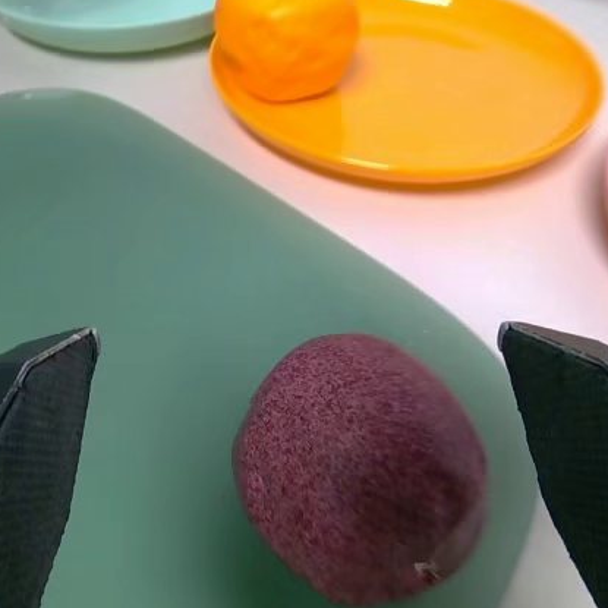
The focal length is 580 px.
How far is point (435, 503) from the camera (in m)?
0.120
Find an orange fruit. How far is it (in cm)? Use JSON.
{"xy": [284, 10], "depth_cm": 26.6}
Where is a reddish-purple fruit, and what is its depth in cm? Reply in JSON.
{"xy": [362, 468], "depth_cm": 12.0}
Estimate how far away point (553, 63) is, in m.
0.302
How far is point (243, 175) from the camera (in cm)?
26.4
